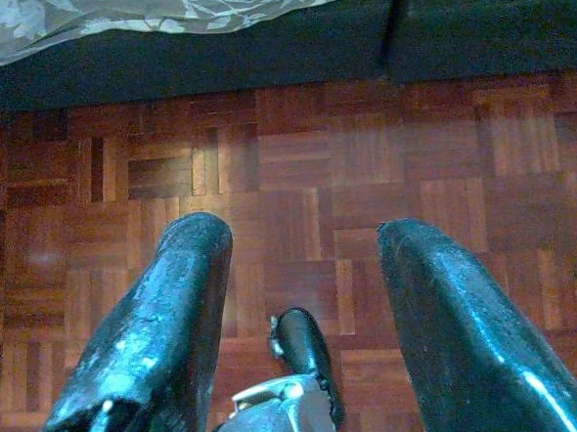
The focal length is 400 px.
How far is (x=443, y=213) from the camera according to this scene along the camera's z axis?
689 mm

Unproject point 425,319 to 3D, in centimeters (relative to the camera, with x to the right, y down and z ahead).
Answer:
(2.6, 2.0, 7.5)

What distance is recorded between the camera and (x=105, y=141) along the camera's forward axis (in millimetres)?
781

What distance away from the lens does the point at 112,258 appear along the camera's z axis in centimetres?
75.7

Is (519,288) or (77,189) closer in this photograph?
(519,288)

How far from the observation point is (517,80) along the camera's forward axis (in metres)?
0.692

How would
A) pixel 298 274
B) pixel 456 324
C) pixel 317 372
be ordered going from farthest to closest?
pixel 298 274 → pixel 317 372 → pixel 456 324

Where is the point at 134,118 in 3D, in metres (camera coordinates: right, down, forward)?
(-0.302, -0.191, 0.776)

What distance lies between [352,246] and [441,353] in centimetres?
63.9

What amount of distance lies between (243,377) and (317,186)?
366mm

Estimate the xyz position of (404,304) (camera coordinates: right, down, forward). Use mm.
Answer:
(26, 20, 90)

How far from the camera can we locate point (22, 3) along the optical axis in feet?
1.538

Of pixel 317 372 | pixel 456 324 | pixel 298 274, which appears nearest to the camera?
pixel 456 324

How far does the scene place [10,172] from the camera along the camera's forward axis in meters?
0.803

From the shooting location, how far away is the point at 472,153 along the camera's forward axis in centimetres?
69.2

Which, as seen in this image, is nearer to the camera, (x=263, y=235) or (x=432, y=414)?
(x=432, y=414)

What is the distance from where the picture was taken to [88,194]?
30.55 inches

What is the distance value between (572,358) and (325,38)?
0.651 m

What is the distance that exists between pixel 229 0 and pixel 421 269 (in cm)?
48.4

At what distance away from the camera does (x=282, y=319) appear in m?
0.690

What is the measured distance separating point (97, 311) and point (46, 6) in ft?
1.692

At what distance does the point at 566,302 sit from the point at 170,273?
77.4 centimetres

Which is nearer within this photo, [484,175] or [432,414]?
[432,414]
